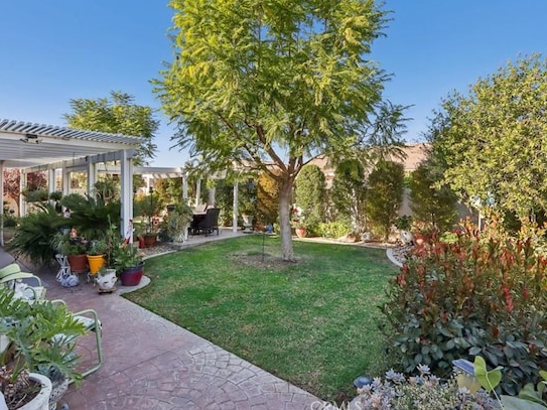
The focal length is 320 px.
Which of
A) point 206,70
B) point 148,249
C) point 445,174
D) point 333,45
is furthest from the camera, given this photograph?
point 148,249

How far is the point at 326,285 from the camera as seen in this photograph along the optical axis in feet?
20.6

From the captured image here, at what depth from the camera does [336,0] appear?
6.70m

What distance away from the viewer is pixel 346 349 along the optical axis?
12.4 feet

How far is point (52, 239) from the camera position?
6.39 m

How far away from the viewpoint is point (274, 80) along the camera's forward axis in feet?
20.4

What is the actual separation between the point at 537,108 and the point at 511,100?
0.53 meters

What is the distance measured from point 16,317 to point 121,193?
5124 millimetres

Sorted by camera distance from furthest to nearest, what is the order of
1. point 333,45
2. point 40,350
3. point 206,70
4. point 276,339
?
point 333,45 > point 206,70 > point 276,339 > point 40,350

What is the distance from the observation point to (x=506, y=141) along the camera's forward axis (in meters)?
6.86

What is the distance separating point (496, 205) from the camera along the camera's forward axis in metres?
7.60

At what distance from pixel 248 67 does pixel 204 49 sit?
0.90m

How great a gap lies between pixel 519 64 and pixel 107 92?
1448 centimetres

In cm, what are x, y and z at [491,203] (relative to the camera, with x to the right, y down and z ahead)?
(501, -3, 764)

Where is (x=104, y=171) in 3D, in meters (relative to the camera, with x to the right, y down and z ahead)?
(-6.78, -1.33, 12.24)

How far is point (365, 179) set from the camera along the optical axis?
38.8 ft

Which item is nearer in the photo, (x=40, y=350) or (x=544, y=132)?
(x=40, y=350)

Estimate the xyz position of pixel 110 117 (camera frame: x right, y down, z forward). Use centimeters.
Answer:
(-722, -387, 1353)

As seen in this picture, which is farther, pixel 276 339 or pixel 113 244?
pixel 113 244

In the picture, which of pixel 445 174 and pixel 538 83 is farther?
pixel 445 174

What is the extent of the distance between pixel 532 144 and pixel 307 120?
14.9 ft

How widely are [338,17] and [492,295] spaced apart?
6179 millimetres

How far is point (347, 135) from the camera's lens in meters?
6.98
